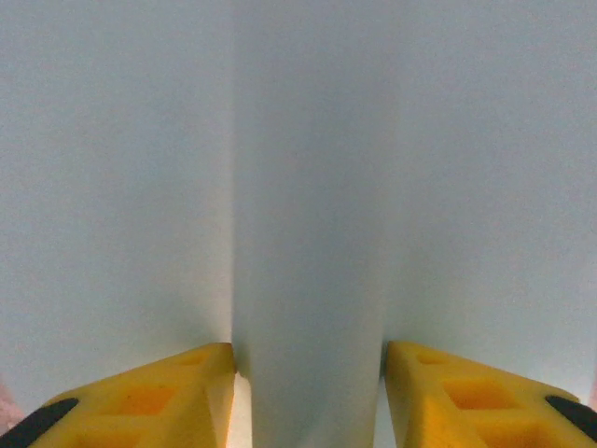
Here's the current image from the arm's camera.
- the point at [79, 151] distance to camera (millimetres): 83
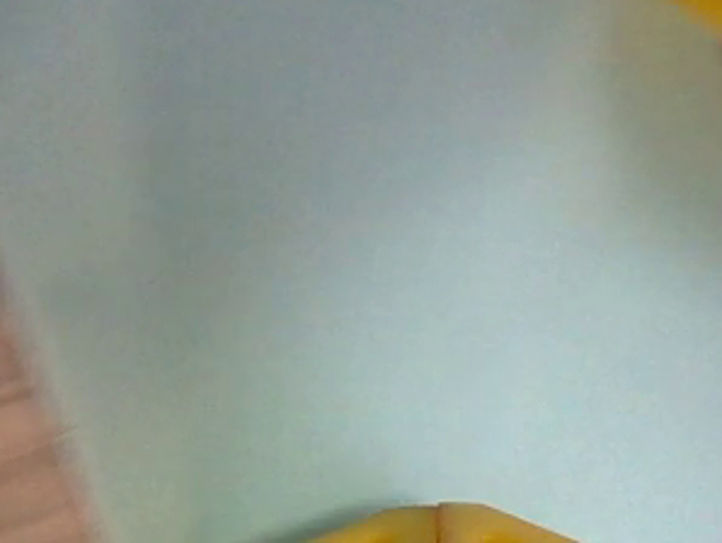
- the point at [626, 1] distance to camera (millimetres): 111
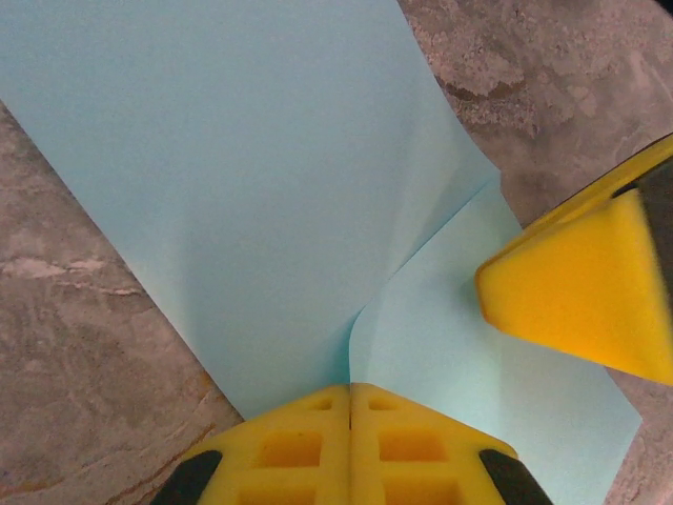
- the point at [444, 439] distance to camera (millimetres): 67
